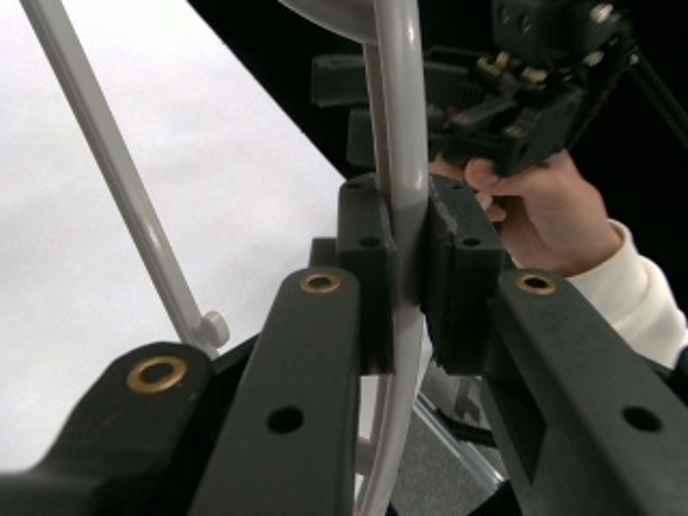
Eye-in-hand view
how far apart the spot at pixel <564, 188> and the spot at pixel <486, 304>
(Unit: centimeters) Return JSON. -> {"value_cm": 20.3}
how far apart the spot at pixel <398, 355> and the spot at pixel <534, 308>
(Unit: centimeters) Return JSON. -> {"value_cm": 3.9}
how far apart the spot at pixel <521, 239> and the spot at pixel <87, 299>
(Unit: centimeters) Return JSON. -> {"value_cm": 24.9}
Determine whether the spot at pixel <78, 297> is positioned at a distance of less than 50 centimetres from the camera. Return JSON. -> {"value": true}
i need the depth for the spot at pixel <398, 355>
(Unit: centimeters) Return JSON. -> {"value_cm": 10.3}
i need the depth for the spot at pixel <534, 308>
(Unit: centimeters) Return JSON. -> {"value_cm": 7.1}
